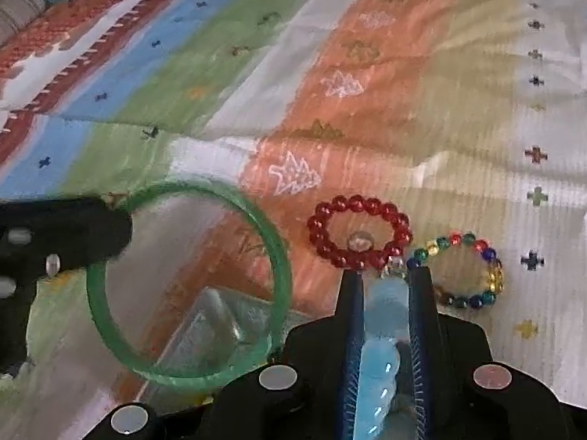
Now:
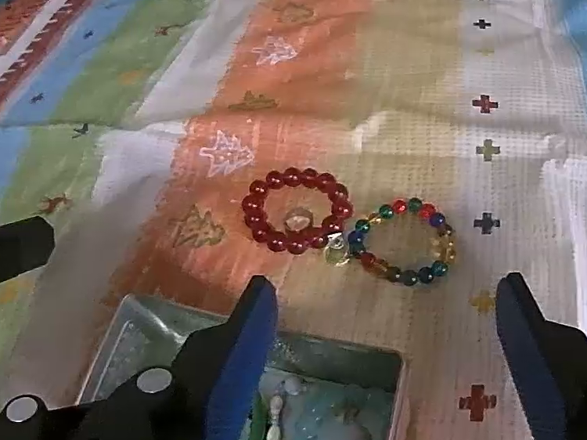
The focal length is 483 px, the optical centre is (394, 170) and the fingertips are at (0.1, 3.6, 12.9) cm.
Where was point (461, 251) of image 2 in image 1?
[508, 283]
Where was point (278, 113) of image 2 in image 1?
[345, 143]
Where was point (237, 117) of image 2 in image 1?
[306, 142]
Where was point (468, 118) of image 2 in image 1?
[520, 166]
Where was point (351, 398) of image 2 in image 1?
[404, 402]
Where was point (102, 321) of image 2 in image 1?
[167, 312]
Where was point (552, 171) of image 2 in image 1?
out of view
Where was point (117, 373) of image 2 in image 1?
[183, 360]
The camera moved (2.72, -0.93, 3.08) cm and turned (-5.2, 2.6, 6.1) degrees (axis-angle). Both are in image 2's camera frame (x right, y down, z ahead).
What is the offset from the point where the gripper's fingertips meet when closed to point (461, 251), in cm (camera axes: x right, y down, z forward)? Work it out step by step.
Same point in image 1: (508, 283)
Lens distortion: too large to triangulate
Estimated depth ≈ 28.5 cm
Right of the camera = (x - centre x) × depth / focal length = (461 - 394) × 28.5 / 483 = 4.0 cm
Down from the camera = (y - centre y) × depth / focal length = (251 - 170) × 28.5 / 483 = 4.8 cm
Offset = (right, down, depth) - fingertips = (4.0, 4.8, 28.5) - (0.1, 3.6, 12.9) = (3.9, 1.2, 15.6) cm
Is that point where the fingertips would close? no
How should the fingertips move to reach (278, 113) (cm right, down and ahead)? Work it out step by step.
Same point in image 1: (345, 143)
Lens distortion: too large to triangulate
Estimated depth ≈ 36.4 cm
Right of the camera ≈ -9.0 cm
Down from the camera ≈ -4.5 cm
Offset = (right, down, depth) - fingertips = (-9.0, -4.5, 36.4) - (0.1, 3.6, 12.9) = (-9.1, -8.1, 23.5) cm
Is that point where the fingertips would close? no
